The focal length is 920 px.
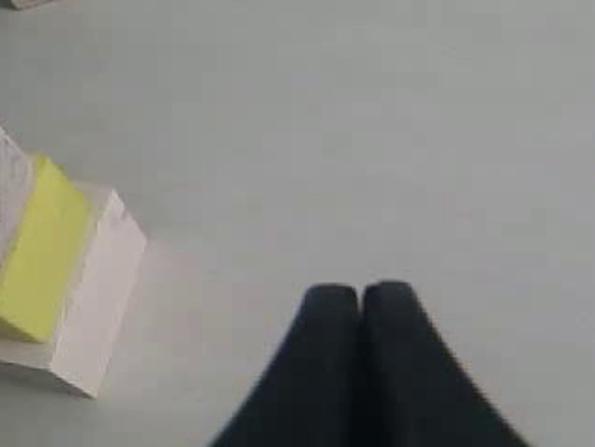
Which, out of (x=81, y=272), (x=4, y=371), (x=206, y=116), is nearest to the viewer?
(x=81, y=272)

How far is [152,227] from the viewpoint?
0.492 meters

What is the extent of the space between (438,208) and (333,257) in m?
0.061

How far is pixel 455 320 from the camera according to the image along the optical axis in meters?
0.467

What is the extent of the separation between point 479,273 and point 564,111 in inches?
4.17

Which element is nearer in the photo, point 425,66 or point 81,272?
point 81,272

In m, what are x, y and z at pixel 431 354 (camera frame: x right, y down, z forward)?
(0.014, 0.014, 0.099)

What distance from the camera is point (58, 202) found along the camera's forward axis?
1.246 feet

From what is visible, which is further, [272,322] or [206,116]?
[206,116]

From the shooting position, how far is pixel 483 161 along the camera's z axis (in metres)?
0.493

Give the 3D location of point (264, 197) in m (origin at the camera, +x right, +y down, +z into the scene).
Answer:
(-0.017, -0.014, 0.494)

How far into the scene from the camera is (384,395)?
0.093 m

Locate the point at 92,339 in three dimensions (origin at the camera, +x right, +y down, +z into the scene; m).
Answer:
(-0.094, 0.052, 0.443)

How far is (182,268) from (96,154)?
8.2cm

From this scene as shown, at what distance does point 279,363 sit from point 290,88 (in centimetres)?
42.6

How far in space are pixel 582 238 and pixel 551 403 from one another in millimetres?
85

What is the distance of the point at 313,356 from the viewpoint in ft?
0.324

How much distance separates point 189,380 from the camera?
467mm

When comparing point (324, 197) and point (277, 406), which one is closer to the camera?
point (277, 406)

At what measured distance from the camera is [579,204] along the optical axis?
483 mm

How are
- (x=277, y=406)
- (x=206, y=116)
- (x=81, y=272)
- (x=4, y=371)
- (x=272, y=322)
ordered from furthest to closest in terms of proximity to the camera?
(x=206, y=116), (x=272, y=322), (x=4, y=371), (x=81, y=272), (x=277, y=406)

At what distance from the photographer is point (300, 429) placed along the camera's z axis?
0.086 m

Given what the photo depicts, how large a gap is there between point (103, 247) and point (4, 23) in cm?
18.6
